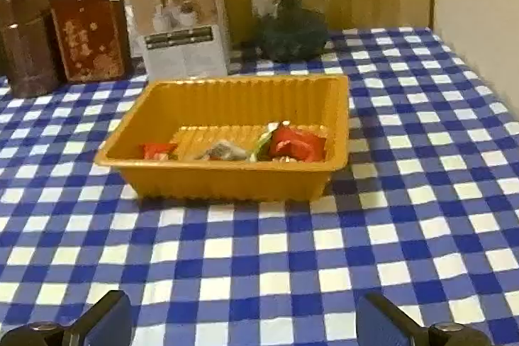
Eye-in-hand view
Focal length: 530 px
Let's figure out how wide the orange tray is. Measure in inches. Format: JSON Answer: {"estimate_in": 10.6}
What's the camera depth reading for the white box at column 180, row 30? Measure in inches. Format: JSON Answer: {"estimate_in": 31.7}
